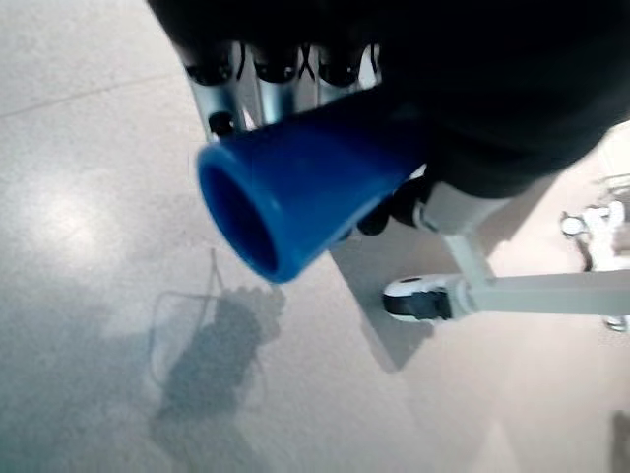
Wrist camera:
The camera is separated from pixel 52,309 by 348 mm.
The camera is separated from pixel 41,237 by 355 mm.
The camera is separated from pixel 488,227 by 775 mm.
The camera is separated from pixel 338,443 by 474 mm.
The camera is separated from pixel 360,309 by 527 mm.
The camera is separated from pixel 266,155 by 73 mm.
